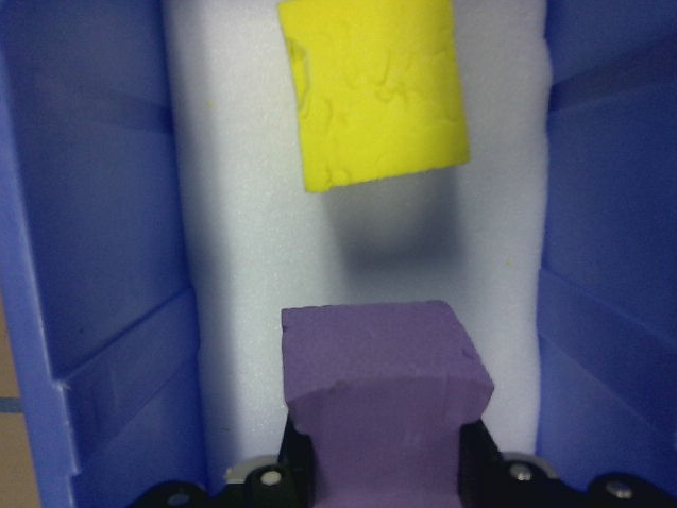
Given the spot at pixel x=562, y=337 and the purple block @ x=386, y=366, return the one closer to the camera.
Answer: The purple block @ x=386, y=366
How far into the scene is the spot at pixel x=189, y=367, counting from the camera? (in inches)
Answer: 9.3 inches
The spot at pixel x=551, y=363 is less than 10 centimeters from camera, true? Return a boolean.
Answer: False
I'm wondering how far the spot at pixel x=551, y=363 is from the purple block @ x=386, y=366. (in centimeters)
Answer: 13.9 centimeters
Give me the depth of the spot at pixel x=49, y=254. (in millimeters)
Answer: 142 millimeters
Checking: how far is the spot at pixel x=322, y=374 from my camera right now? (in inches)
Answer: 5.0 inches
